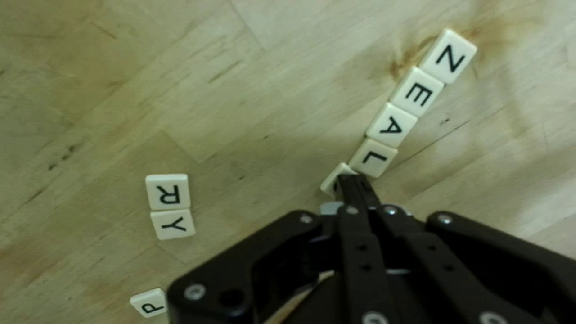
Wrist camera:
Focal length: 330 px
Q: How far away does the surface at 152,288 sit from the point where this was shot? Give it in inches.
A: 7.7 inches
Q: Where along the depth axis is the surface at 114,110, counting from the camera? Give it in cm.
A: 13.5 centimeters
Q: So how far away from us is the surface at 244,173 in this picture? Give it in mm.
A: 163 millimeters
